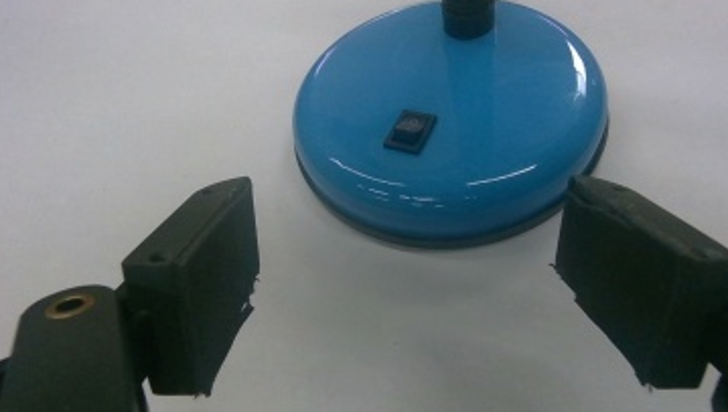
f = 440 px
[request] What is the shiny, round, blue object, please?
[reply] A round base, probably of a lamp.
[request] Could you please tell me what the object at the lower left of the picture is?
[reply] It is one of the gripper's dark fingers.
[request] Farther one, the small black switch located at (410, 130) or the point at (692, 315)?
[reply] the small black switch located at (410, 130)
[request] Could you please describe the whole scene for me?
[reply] A glossy blue round base with a dark switch and a dark post rests on a plain, pale surface. Two dark gripper fingers reach in from the lower left and lower right, with open space between them.
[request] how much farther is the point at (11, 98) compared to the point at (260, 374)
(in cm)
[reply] approximately 14.3 centimeters
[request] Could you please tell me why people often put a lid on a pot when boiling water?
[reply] A lid keeps heat in, so the water boils sooner.
